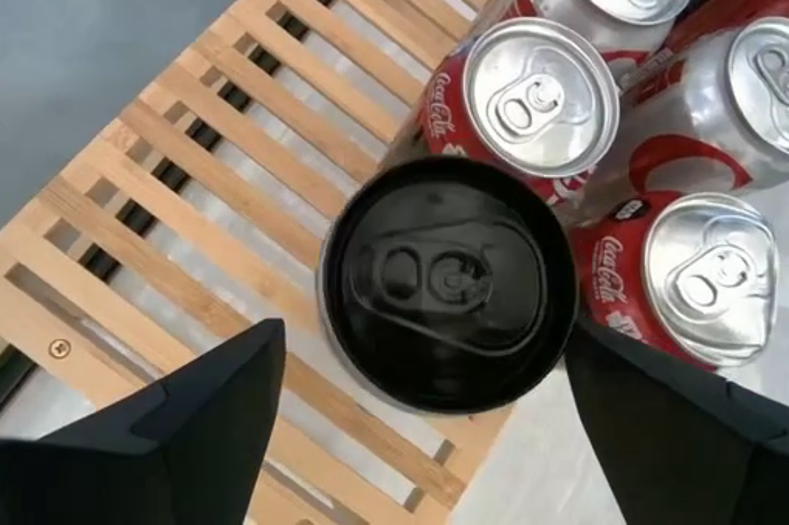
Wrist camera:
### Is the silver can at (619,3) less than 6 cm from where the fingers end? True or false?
False

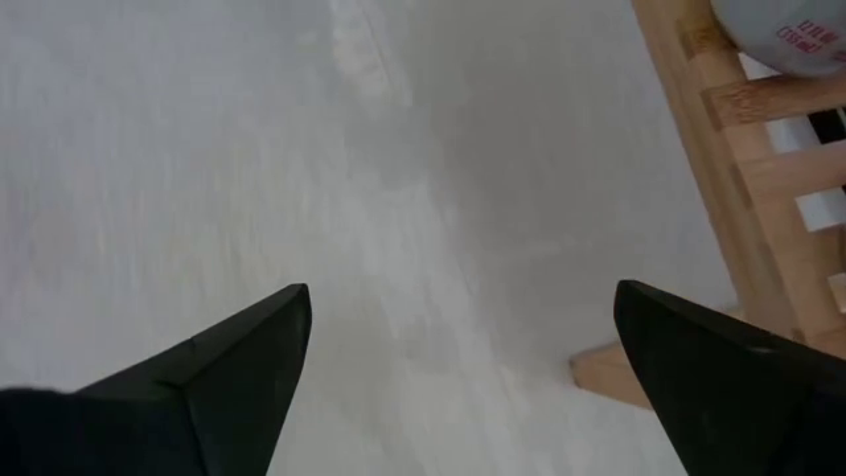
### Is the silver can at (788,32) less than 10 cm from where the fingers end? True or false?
False

